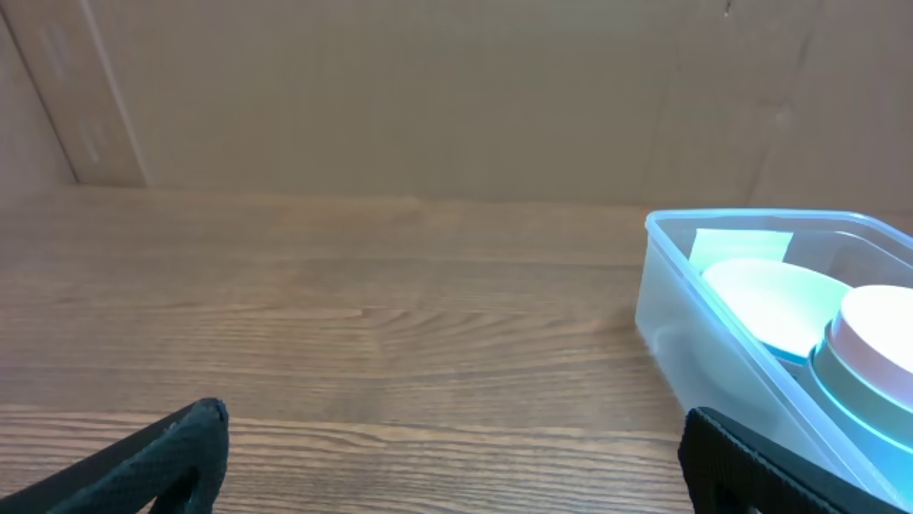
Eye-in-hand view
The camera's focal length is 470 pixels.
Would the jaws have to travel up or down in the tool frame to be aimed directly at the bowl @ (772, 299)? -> In the end effector's frame, pointing straight at the bowl @ (772, 299) requires the gripper to move down.
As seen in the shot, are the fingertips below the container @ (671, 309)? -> Yes.
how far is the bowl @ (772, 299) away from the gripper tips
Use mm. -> 362 millimeters, roughly.
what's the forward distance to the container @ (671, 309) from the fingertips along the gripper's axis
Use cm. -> 20.4 centimeters from the fingertips.
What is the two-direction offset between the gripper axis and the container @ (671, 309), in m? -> It's 0.148 meters to the right and 0.102 meters down in the gripper's frame.
